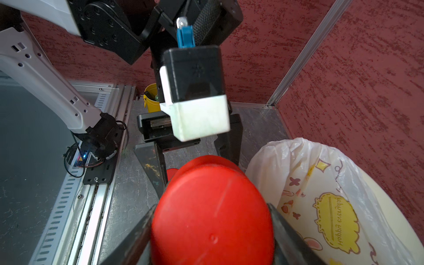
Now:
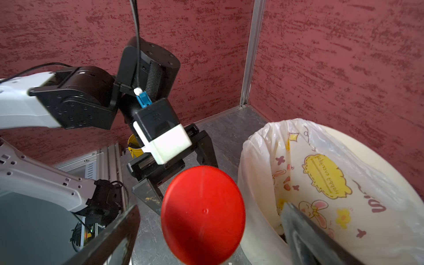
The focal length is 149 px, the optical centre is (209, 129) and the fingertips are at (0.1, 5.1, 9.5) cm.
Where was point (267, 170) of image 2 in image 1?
[279, 186]
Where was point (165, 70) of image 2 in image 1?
[224, 16]
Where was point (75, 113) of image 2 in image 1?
[99, 26]
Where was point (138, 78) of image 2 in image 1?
[185, 12]
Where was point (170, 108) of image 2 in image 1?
[219, 66]
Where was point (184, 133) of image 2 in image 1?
[226, 110]
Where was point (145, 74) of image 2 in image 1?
[197, 11]
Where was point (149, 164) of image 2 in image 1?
[162, 126]
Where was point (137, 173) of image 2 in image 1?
[146, 130]
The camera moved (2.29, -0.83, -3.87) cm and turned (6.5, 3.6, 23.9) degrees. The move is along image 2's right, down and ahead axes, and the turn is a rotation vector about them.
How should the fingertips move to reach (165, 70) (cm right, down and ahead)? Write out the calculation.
Same point in image 1: (224, 16)
Lens distortion: small
Without the rotation = (224, 16) rotated by (-6.5, -3.6, -23.9) degrees = (174, 45)
Shift in y = 45 - 70 = -25 px
Pixels from centre = 45 - 129 = -84 px
Depth = (focal length * move down - pixels from centre * move ahead) / shift = (149 * (-0.83) - (-84) * (-3.87)) / (-25) = (-123.67 - 325.08) / (-25) = -448.75 / (-25) = 17.9 cm
Right of the camera ≈ -5.2 cm
Down from the camera ≈ -6.7 cm
From the fingertips = (right, down, depth) - fingertips = (-5.2, -6.7, 17.9) - (0.1, 5.1, 9.5) = (-5.3, -11.8, 8.4) cm
Would the fingertips close on that exact spot? no
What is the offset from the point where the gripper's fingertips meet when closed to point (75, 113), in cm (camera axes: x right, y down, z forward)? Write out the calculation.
Same point in image 1: (99, 26)
Lens distortion: small, but non-square pixels can throw off triangulation
Estimated depth ≈ 19.5 cm
Right of the camera ≈ -17.6 cm
Down from the camera ≈ -1.9 cm
From the fingertips = (right, down, depth) - fingertips = (-17.6, -1.9, 19.5) - (0.1, 5.1, 9.5) = (-17.7, -7.0, 10.0) cm
Would the fingertips close on that exact spot? no
